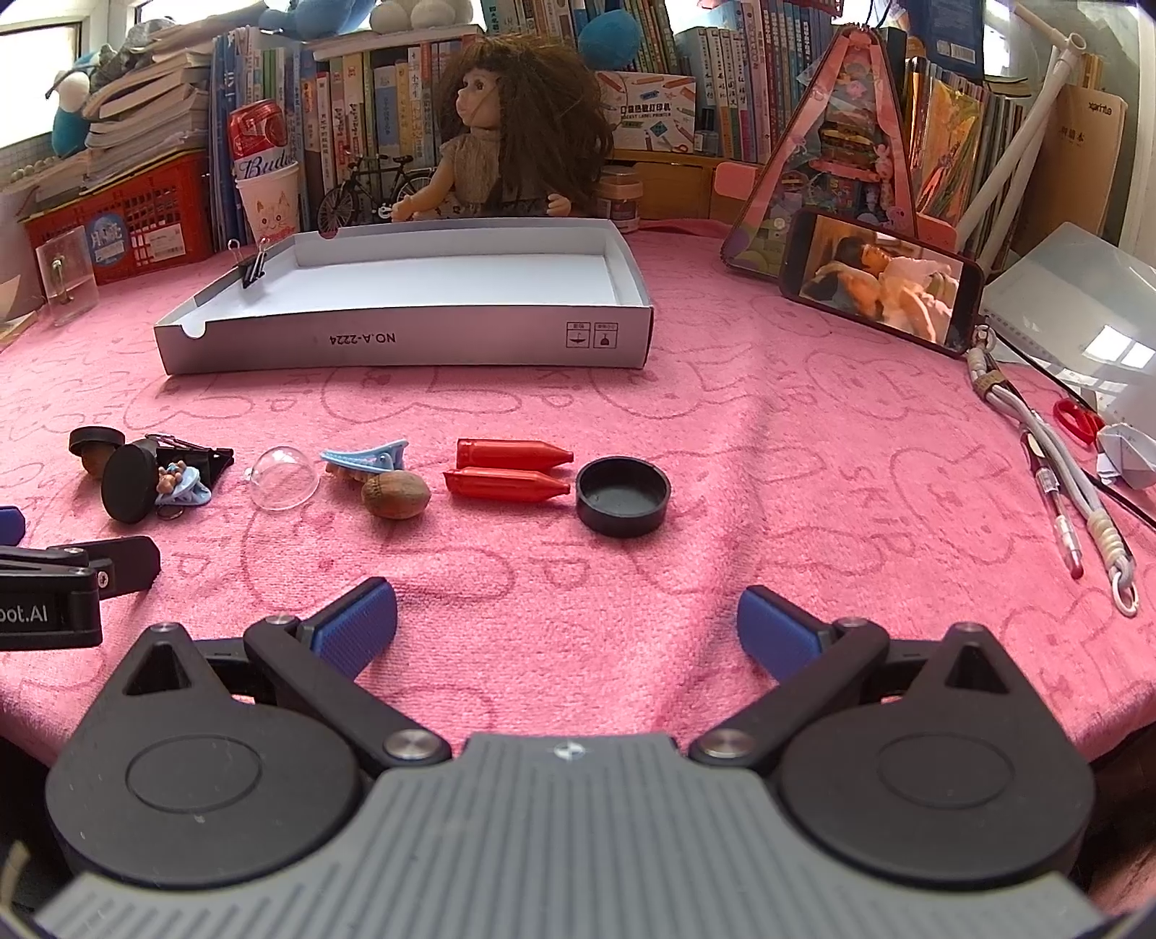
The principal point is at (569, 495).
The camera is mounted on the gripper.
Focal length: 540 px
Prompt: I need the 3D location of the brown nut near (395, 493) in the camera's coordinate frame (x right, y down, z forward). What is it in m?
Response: [-0.061, 0.012, 0.180]

